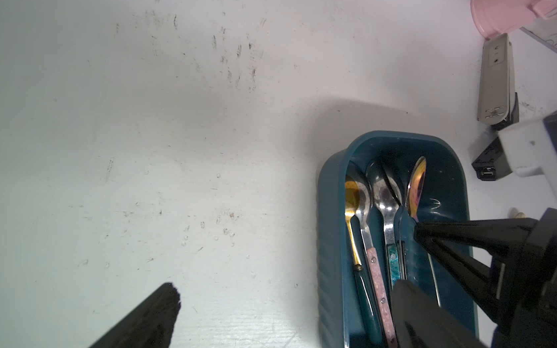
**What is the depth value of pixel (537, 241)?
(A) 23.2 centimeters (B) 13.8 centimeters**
B

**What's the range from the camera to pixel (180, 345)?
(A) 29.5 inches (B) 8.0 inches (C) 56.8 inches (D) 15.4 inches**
B

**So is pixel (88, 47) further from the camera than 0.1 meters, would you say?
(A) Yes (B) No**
A

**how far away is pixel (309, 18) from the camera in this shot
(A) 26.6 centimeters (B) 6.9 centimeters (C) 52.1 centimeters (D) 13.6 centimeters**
A

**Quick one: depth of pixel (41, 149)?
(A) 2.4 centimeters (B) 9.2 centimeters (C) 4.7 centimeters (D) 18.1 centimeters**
D

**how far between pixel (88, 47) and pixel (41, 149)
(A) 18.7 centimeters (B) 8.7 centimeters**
B

